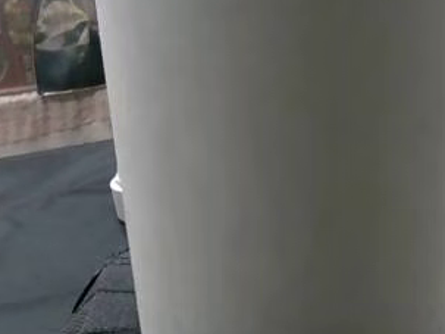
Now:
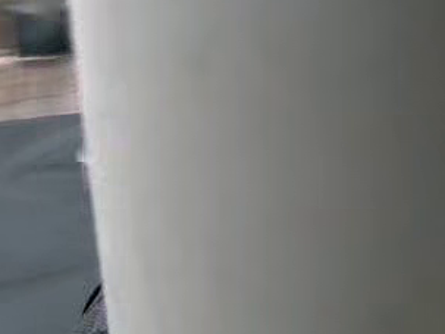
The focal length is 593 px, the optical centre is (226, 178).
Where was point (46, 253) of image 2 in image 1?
[81, 269]
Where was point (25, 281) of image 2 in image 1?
[64, 295]
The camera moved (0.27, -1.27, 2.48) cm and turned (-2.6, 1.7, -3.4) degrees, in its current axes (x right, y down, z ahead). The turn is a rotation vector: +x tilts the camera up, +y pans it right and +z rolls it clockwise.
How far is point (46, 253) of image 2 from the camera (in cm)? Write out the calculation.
In image 1: (81, 269)
Lens distortion: small
With the camera's turn undone = (81, 269) rotated by (2.6, -1.7, 3.4) degrees = (59, 233)
Parallax in y = 233 - 253 = -20 px
Pixels from centre = 233 - 178 = 55 px
Depth = (focal length × move down - pixels from centre × move ahead) / parallax = (593 × (-1.27) - 55 × 2.48) / (-20) = (-753.11 - 136.4) / (-20) = -889.51 / (-20) = 44.5 cm
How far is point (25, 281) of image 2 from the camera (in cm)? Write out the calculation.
In image 1: (64, 295)
Lens distortion: small
With the camera's turn undone = (64, 295) rotated by (2.6, -1.7, 3.4) degrees = (40, 258)
Parallax in y = 258 - 281 = -23 px
Pixels from centre = 258 - 178 = 80 px
Depth = (focal length × move down - pixels from centre × move ahead) / parallax = (593 × (-1.27) - 80 × 2.48) / (-23) = (-753.11 - 198.4) / (-23) = -951.51 / (-23) = 41.4 cm
